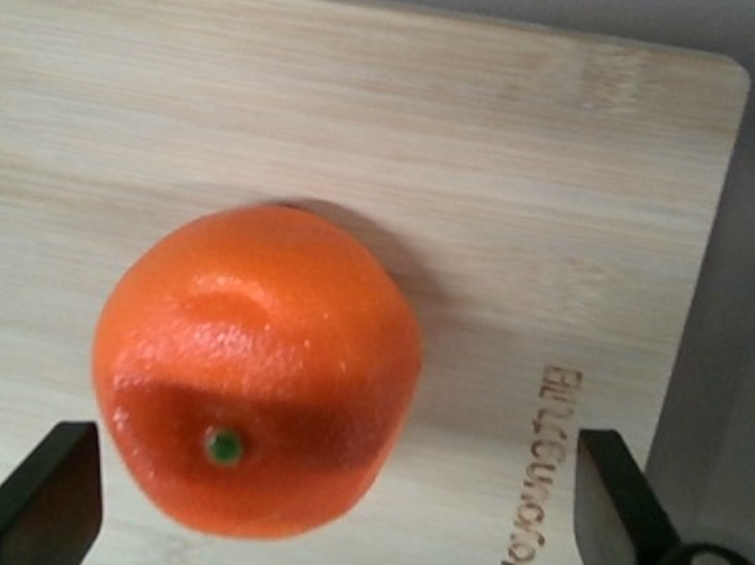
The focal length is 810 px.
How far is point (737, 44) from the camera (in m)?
0.197
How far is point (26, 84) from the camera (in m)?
0.214
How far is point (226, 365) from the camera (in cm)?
16.7
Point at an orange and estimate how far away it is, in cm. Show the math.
Location: (255, 355)
Edge pixels: (162, 239), (351, 504)
Apparent size = √((351 - 162)² + (504 - 239)²) = 325 px
Real size ≈ 7.3 cm
Distance = focal length · real size / apparent size = 810 · 7.3 / 325 = 18.2 cm
